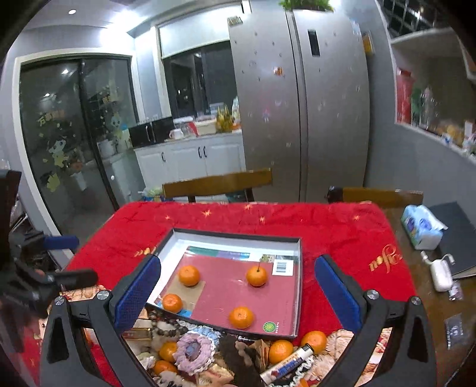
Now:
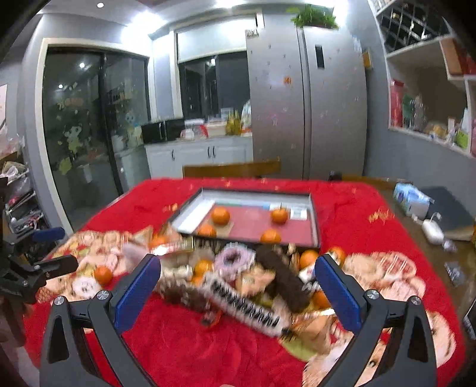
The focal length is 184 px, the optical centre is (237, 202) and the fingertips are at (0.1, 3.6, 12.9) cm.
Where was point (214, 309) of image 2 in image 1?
out of view
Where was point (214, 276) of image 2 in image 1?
[171, 377]
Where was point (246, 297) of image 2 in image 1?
out of view
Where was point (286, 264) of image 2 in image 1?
[248, 365]
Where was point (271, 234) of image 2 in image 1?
[241, 313]
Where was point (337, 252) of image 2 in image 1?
[315, 340]
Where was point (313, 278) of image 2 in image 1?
[278, 379]
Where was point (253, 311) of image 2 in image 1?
out of view
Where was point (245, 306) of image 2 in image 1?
out of view
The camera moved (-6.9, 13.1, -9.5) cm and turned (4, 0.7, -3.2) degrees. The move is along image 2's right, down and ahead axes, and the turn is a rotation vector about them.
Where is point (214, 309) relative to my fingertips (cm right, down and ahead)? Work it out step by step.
Match in image 1: out of view, so can't triangulate
Estimated depth ~ 22.1 cm
Right of the camera ~ -3.2 cm
Down from the camera ~ 14.8 cm
From the fingertips = (right, down, depth) - fingertips = (-3.2, 14.8, 22.1) - (0.1, 3.6, 12.9) = (-3.3, 11.2, 9.2) cm
Would closing now pinch that exact spot? no
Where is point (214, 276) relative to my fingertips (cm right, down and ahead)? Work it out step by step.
Match in image 1: (171, 377)
Lens distortion: too large to triangulate
Estimated depth ~ 21.3 cm
Right of the camera ~ -2.8 cm
Down from the camera ~ 9.2 cm
From the fingertips = (right, down, depth) - fingertips = (-2.8, 9.2, 21.3) - (0.1, 3.6, 12.9) = (-2.9, 5.6, 8.4) cm
Would closing now pinch that exact spot? no
